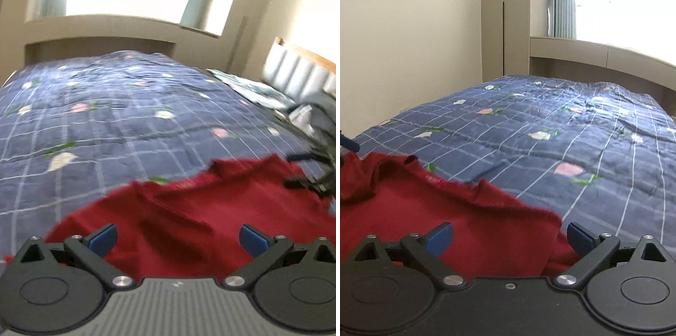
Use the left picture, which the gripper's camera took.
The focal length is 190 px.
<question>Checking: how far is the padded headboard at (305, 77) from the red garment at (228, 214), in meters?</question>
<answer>1.732 meters</answer>
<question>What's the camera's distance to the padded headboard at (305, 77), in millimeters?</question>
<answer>1230 millimeters</answer>
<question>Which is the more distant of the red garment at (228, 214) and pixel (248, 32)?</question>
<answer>pixel (248, 32)</answer>
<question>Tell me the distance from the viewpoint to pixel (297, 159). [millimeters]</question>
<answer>333 millimeters</answer>
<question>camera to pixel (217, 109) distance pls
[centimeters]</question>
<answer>58.0 centimeters</answer>
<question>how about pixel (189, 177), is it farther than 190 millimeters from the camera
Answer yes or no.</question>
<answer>yes</answer>
